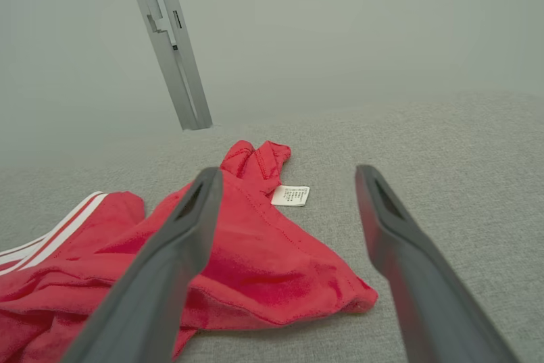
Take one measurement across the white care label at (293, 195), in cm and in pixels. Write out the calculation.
Physical span ~ 3.1 cm
Edges: (272, 195), (307, 196)
Apparent span = sqrt((307 - 272)**2 + (196 - 195)**2) = 35 px
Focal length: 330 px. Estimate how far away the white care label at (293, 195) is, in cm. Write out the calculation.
Depth = focal length * physical span / apparent span = 330 * 3.1 / 35 = 29.2 cm
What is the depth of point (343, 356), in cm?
18.3
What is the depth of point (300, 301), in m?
0.198
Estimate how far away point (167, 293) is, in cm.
6.7
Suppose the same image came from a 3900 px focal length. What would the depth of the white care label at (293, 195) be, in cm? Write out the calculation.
Depth = focal length * physical span / apparent span = 3900 * 3.1 / 35 = 345.4 cm
